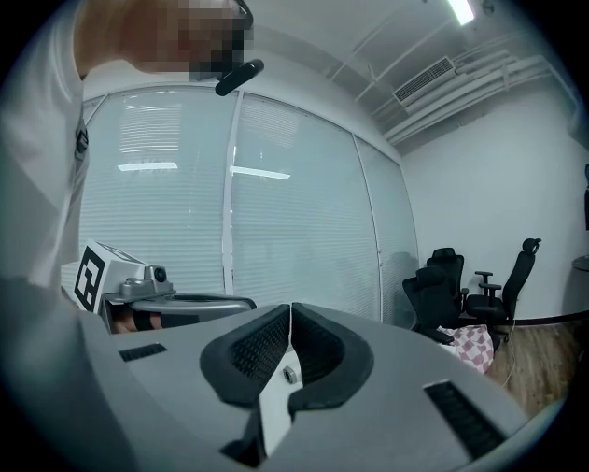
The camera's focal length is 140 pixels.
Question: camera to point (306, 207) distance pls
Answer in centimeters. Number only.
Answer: 81.4

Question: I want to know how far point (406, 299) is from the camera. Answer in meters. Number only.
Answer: 1.268

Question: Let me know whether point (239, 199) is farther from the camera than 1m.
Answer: no

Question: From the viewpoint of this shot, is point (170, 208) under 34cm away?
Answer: no

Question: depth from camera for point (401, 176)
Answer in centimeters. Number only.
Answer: 168.9

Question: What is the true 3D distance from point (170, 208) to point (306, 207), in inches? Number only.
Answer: 27.4

